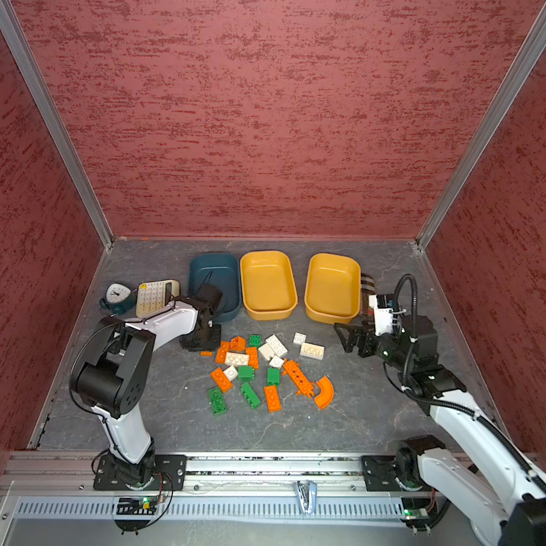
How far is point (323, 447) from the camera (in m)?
0.794
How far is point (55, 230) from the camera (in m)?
0.952
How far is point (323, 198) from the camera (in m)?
1.137
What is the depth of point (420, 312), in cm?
105.7
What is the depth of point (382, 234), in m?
1.287
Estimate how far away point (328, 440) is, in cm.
80.5
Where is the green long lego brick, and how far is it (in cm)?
(250, 395), 84.6 cm
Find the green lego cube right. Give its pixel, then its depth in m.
(273, 375), 0.879 m
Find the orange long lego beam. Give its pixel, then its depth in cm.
(292, 370), 90.4 cm
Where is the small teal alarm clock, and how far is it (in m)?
(118, 299), 1.019 m
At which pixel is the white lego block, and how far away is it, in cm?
(265, 349), 94.4 cm
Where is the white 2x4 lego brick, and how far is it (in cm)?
(273, 346), 94.8 cm
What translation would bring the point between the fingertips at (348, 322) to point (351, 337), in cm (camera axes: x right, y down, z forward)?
-2.4, 1.9, -9.9
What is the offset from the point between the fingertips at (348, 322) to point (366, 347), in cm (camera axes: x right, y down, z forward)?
1.2, 4.1, -9.7
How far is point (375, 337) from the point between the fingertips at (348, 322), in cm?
10.7
